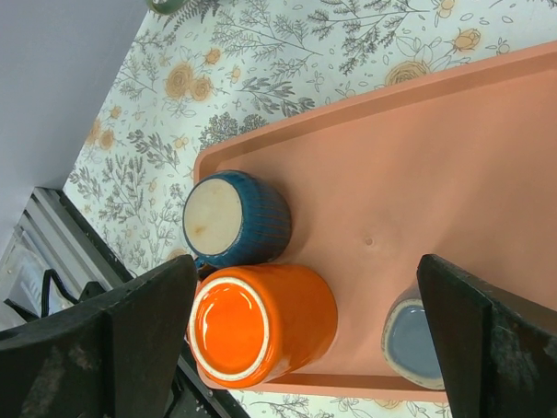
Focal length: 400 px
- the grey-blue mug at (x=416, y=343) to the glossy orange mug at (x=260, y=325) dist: 4.1 inches
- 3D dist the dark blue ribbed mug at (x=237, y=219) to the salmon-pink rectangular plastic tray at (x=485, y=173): 7.4 inches
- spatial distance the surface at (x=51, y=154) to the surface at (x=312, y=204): 18.3 inches
